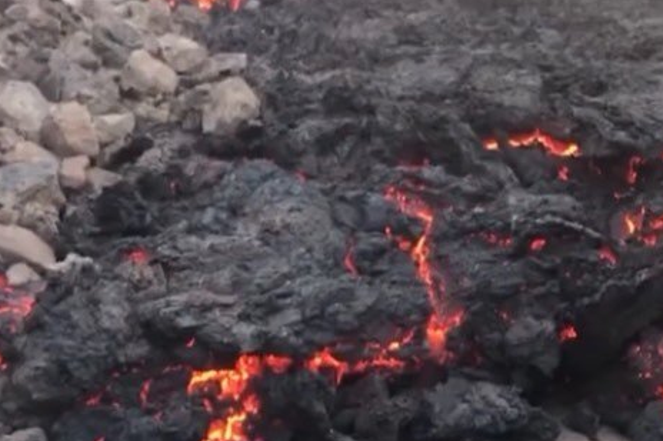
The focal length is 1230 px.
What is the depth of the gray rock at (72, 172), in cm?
740.2
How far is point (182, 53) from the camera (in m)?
8.957
